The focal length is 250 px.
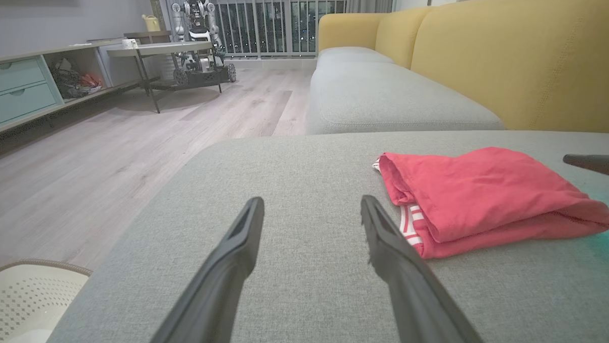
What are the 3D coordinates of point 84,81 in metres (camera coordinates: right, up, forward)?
(-1.782, 0.729, 1.923)

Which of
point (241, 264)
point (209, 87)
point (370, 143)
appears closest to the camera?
point (241, 264)

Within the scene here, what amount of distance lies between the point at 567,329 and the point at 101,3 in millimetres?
3470

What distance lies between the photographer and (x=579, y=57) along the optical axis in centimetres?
53.9

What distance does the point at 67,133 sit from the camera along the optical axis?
1663 mm

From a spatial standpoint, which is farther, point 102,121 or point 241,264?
point 102,121

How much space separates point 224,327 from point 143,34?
3.186m

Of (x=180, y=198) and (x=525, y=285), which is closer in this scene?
(x=525, y=285)

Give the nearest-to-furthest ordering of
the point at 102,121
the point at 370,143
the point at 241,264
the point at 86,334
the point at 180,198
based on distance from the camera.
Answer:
the point at 241,264 → the point at 86,334 → the point at 180,198 → the point at 370,143 → the point at 102,121

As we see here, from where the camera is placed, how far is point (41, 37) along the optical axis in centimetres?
177.1

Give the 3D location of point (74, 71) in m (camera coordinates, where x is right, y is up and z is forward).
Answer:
(-1.871, 0.807, 1.912)

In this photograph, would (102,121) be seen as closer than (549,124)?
No

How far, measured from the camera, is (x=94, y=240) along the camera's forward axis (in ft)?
2.733

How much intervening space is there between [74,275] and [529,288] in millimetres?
752

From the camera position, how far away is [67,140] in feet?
5.105

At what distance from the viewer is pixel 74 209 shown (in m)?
0.974

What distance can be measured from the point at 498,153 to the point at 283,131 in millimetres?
1282

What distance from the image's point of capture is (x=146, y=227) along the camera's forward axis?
1.031ft

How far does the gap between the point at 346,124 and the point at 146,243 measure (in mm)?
548

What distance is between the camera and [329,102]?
80.5cm

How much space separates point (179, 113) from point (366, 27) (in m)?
1.940

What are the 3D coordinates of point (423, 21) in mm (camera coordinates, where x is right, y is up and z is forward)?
(692, 874, 1358)

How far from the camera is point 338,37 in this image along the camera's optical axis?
249.9 centimetres
